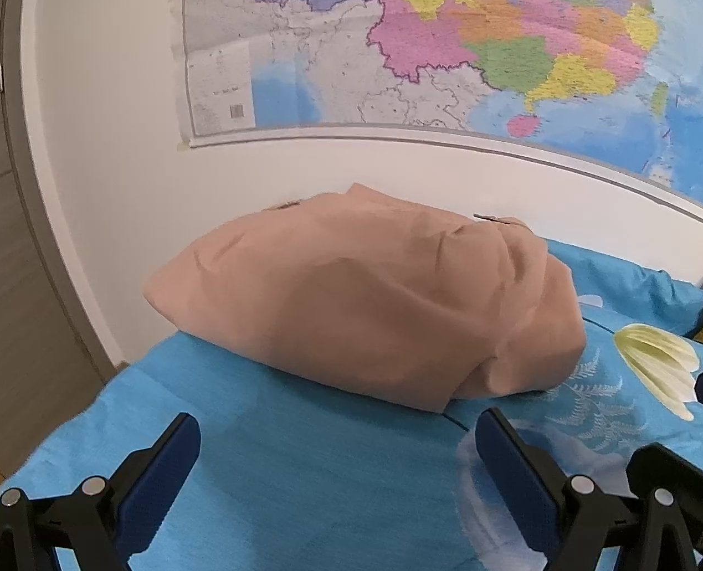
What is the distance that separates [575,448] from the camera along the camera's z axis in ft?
0.56

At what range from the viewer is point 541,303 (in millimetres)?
217

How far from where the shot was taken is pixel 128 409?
19.8cm

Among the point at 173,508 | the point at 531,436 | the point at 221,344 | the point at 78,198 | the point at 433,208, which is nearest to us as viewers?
the point at 173,508

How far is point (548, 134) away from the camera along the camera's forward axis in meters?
0.29

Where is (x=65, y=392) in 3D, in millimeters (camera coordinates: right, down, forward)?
(-989, 342, 832)

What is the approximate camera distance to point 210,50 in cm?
37.9

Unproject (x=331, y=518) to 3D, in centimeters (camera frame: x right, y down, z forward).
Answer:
(-0.9, 11.9, 14.6)

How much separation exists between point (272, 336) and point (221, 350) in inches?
2.27

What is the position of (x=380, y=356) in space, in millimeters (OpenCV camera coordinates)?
(18, 42, 202)

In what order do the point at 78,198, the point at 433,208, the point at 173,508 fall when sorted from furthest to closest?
the point at 78,198 > the point at 433,208 > the point at 173,508

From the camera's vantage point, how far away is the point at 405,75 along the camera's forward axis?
0.32m

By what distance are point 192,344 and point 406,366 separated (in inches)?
6.98

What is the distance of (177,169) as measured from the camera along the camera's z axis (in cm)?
50.8

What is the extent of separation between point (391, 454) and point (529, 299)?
0.440 ft

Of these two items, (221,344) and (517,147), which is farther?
(517,147)

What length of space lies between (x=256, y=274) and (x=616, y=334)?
1.132 ft

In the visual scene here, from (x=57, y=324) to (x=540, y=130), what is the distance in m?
1.27

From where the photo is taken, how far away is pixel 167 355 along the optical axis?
0.818 ft

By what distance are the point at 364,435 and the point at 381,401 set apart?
29mm

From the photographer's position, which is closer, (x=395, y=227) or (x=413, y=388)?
(x=413, y=388)

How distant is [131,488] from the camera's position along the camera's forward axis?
0.195 feet

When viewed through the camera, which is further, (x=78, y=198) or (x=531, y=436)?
(x=78, y=198)
